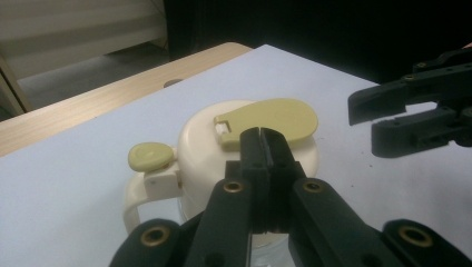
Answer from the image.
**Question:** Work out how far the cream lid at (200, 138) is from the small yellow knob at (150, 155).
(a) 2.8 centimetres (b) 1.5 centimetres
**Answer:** a

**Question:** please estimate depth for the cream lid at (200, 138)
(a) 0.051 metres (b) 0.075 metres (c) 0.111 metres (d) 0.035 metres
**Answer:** c

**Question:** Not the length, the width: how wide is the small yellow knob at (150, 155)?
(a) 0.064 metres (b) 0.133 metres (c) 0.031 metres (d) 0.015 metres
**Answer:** d

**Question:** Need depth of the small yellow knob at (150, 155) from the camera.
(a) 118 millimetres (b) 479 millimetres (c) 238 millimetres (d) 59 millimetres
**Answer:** a

